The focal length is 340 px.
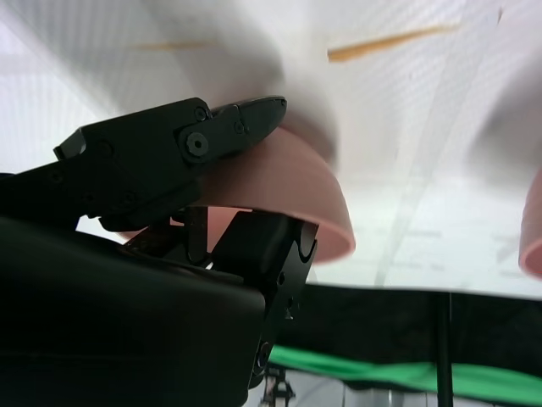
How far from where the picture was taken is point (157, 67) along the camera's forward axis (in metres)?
0.160

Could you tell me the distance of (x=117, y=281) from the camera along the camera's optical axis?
0.064 m

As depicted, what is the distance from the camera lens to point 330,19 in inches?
4.95

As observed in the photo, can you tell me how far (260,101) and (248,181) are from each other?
29 millimetres

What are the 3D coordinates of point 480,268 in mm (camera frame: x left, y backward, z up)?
(-214, -342, -65)

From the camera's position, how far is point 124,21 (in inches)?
5.49

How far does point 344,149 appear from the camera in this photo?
0.198 m

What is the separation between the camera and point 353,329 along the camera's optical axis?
2.282 ft

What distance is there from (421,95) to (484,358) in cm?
66.5

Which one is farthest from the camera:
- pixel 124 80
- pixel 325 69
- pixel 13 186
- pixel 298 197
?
pixel 124 80

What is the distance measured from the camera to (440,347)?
0.633 metres

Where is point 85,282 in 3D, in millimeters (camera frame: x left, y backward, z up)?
(34, -60, -14)

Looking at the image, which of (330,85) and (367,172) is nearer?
(330,85)

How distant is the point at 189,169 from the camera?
9.3 centimetres

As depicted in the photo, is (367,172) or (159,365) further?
(367,172)

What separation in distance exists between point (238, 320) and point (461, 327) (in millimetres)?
716

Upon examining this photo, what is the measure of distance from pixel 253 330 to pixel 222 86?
0.399 ft

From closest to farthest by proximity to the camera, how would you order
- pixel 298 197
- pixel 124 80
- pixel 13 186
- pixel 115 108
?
pixel 13 186 < pixel 298 197 < pixel 124 80 < pixel 115 108

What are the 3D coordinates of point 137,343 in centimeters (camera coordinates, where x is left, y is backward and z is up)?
(2.8, -6.8, -2.8)

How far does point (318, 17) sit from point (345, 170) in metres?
0.109

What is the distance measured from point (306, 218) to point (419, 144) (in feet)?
0.321

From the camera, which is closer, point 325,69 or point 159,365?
point 159,365

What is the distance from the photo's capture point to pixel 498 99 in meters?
0.147
